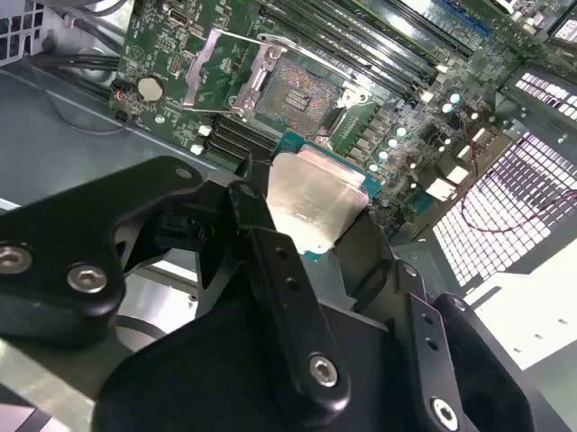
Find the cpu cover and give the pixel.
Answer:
[206,56]

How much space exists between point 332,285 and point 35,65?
1.004 ft

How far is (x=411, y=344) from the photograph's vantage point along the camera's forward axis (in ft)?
0.263

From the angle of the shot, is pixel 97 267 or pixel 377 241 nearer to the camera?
pixel 97 267

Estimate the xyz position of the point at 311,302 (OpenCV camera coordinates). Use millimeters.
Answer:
(5, 19, 75)

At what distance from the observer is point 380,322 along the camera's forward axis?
0.101 metres

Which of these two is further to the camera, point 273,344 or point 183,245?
point 183,245

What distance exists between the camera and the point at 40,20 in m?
0.275

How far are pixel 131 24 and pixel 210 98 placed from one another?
0.080m

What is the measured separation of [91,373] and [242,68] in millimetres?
276

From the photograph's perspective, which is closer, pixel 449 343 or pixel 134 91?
pixel 449 343

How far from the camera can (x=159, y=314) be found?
0.399 metres

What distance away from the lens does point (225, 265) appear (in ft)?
0.322

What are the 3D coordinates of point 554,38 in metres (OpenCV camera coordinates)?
(0.202, -0.133, 0.267)

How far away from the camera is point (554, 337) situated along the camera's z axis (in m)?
0.513

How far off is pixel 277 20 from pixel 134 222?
0.238 metres

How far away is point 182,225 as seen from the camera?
0.331 ft

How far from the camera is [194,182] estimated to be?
3.96 inches
